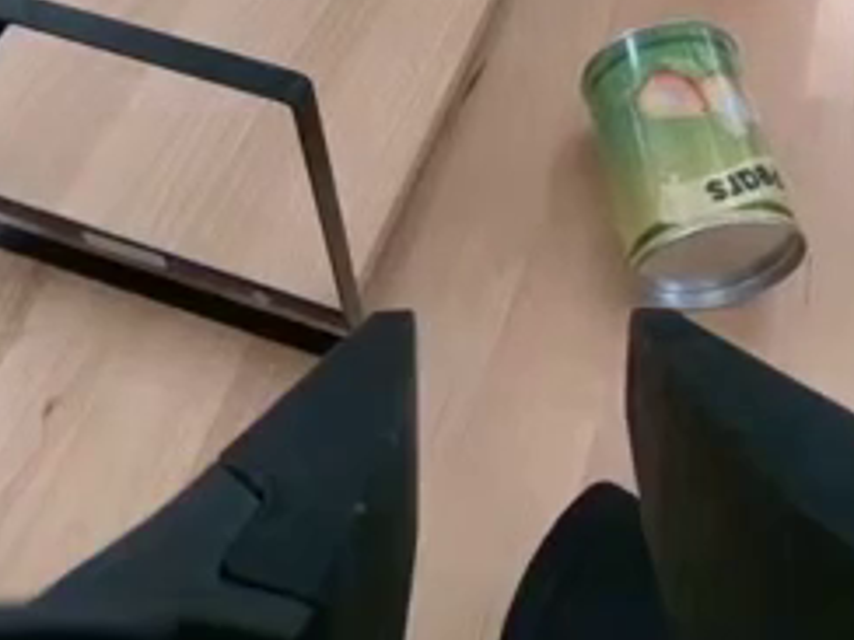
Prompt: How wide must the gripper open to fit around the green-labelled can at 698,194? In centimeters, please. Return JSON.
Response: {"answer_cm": 5.9}

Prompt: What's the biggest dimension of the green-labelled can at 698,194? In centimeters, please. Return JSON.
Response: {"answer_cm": 11.7}

